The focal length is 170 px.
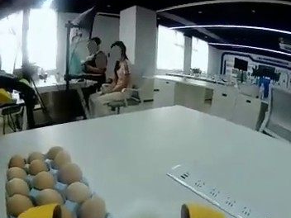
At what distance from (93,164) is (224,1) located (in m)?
4.211

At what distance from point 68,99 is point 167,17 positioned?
4364 millimetres

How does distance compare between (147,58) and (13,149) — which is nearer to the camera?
(13,149)

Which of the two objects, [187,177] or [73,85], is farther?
[73,85]

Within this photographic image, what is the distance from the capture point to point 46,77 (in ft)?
8.258

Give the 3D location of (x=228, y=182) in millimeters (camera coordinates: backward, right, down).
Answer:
(-342, 197, 163)

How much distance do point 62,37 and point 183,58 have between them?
4.217 m

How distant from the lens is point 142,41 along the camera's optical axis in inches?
164.14

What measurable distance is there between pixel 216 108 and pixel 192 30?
445.7 centimetres

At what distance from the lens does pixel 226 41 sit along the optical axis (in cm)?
606.3

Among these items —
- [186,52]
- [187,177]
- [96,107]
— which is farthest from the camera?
[186,52]

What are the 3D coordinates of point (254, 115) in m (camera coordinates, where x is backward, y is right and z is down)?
(-2.022, 1.481, 0.059)

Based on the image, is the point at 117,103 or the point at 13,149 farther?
the point at 117,103

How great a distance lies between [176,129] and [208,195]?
36.8 centimetres

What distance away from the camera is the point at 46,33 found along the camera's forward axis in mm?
3521

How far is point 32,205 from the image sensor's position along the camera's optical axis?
0.596 ft

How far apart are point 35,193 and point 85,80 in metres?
2.063

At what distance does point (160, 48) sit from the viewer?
5.489 m

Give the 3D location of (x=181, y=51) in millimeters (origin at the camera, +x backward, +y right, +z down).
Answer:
(-6128, 1368, -2131)

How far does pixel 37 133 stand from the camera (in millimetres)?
517

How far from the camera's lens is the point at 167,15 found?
15.820ft

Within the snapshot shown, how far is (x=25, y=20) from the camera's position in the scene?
1.859 feet

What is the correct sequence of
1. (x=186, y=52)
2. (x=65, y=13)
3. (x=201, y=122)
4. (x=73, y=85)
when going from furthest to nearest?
1. (x=186, y=52)
2. (x=65, y=13)
3. (x=73, y=85)
4. (x=201, y=122)
